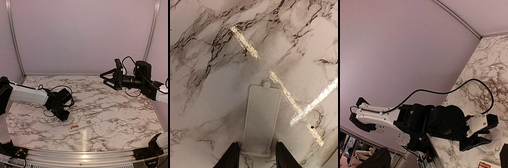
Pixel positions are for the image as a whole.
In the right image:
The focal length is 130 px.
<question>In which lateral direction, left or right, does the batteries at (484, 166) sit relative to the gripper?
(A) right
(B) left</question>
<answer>A</answer>
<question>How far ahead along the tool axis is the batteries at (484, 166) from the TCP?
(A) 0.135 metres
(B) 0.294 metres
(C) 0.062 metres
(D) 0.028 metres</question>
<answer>A</answer>
